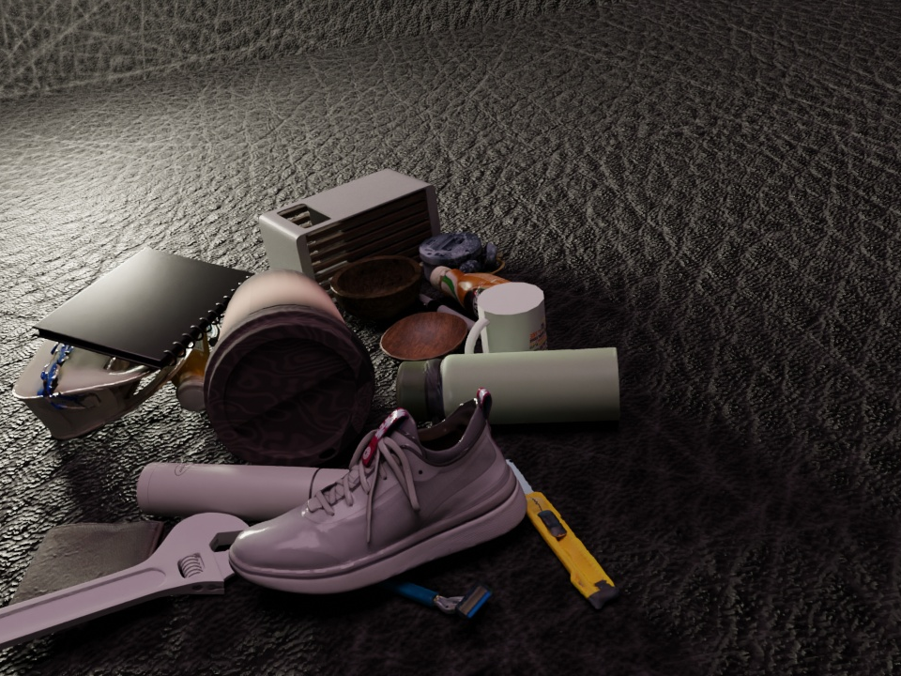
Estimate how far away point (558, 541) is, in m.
0.759
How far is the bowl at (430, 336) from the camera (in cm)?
105.0
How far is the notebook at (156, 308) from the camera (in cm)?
103.8
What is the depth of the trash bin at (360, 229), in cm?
125.1
